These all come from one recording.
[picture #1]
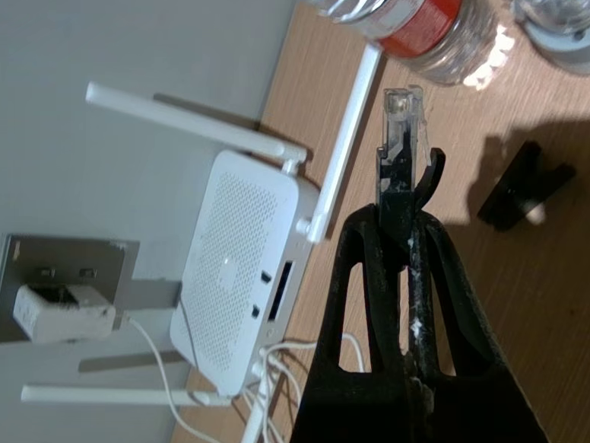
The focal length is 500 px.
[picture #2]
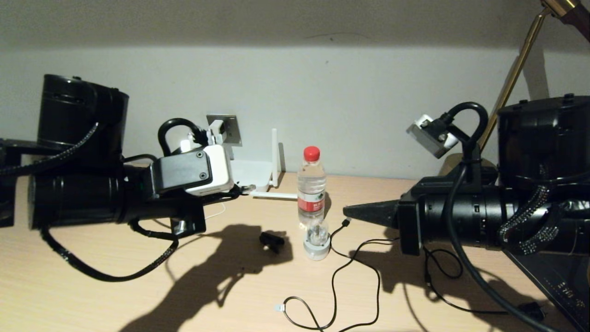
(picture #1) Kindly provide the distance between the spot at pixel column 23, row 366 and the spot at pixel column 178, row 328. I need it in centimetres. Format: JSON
{"result_cm": 13.3}
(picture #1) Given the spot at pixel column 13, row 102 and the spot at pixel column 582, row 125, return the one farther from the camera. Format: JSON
{"result": "spot at pixel column 13, row 102"}
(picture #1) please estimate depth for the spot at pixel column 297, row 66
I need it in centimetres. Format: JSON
{"result_cm": 46.8}
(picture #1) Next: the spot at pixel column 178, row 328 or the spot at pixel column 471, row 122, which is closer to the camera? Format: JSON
{"result": "spot at pixel column 471, row 122"}
